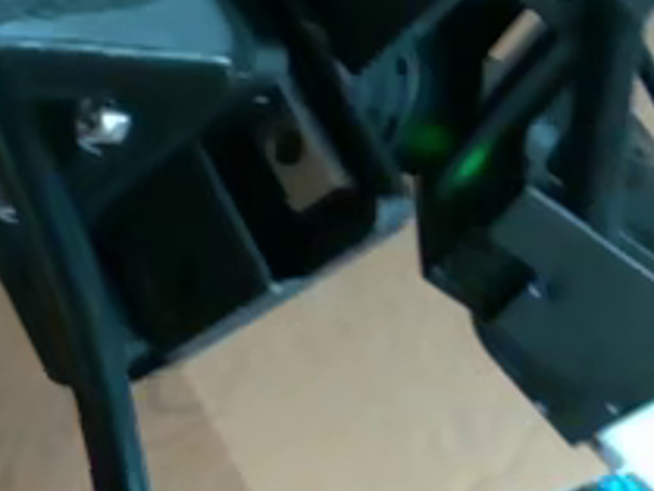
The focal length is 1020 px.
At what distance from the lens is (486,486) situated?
0.983 m

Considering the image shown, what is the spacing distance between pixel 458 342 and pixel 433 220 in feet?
2.350

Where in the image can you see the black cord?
(82,333)

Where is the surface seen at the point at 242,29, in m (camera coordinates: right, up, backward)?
(-0.013, 0.031, -0.151)

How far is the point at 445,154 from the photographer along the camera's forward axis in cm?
25.3

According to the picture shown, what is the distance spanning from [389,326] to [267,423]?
0.523 ft

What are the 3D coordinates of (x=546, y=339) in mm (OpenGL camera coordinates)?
(48, -22, -239)

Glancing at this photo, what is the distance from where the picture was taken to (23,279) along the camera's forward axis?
173 millimetres

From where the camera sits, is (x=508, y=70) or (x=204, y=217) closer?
(x=204, y=217)

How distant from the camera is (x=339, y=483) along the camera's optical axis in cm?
100.9

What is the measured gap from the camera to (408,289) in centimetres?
95.8

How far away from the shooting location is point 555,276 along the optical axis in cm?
23.4

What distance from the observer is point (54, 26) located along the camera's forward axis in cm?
13.0

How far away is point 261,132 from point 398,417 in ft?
2.759

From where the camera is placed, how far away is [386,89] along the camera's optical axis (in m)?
0.210

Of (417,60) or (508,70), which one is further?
(508,70)

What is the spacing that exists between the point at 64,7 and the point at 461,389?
0.865 m
